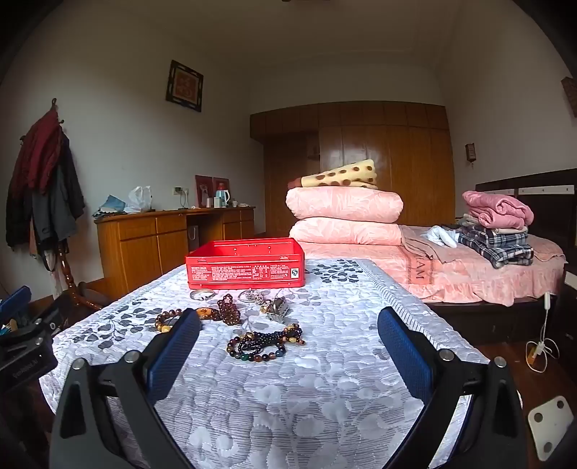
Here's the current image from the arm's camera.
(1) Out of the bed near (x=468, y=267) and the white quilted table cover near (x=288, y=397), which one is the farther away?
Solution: The bed
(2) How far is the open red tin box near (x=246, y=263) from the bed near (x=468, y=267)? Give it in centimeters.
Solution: Approximately 97 cm
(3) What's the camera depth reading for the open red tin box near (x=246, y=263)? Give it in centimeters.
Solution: Approximately 42 cm
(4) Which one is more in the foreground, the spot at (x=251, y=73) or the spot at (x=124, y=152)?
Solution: The spot at (x=124, y=152)
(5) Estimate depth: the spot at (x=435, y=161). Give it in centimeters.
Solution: Approximately 289 cm
